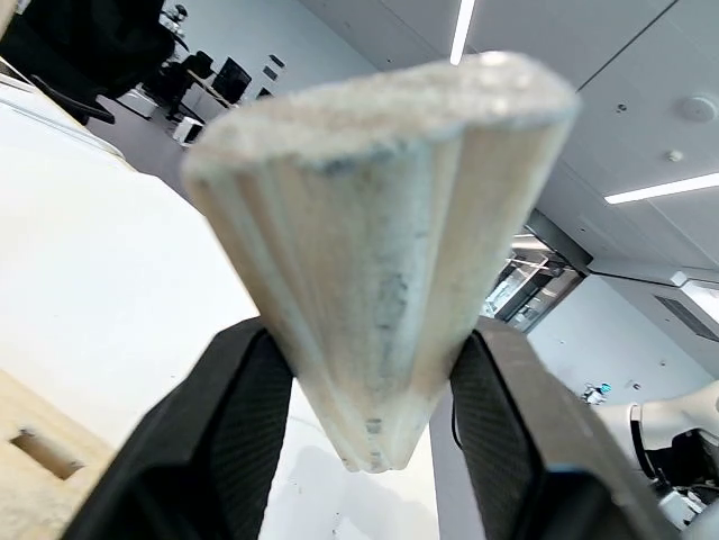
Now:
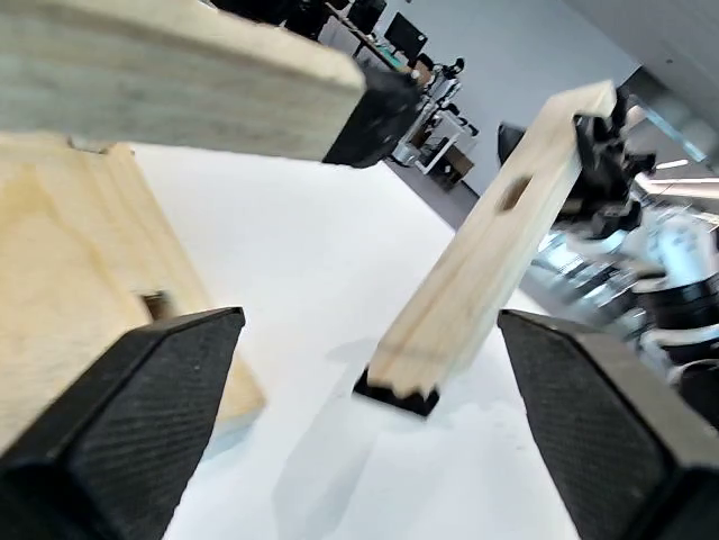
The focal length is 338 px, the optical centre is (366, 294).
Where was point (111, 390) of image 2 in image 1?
on the gripper
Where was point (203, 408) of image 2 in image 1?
on the gripper
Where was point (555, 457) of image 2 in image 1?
on the gripper
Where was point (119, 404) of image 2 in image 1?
on the gripper
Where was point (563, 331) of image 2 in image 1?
on the gripper
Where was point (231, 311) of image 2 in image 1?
on the gripper
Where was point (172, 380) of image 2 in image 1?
on the gripper
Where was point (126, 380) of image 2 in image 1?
on the gripper
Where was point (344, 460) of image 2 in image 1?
out of view
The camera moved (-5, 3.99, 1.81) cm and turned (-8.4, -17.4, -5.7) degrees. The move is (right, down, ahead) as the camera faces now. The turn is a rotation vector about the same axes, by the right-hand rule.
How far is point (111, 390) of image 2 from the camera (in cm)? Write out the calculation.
Same point in image 1: it moves with the camera, so can't triangulate
Estimated depth: about 5.3 cm
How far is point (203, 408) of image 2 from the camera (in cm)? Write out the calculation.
Same point in image 1: it moves with the camera, so can't triangulate
Estimated depth: about 7.8 cm
